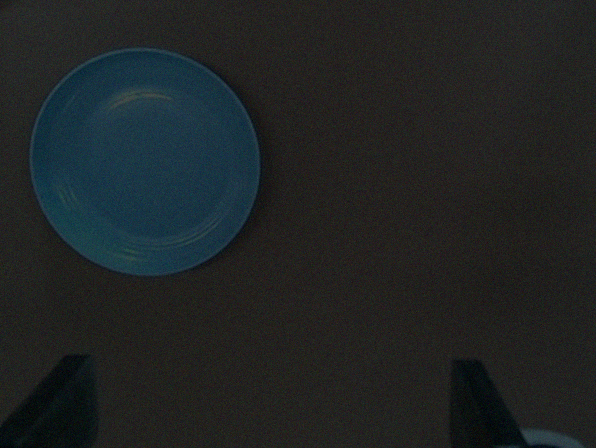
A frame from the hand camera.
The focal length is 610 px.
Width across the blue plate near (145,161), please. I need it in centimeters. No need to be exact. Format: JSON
{"result_cm": 20}
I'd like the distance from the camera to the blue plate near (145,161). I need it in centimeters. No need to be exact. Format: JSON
{"result_cm": 53}
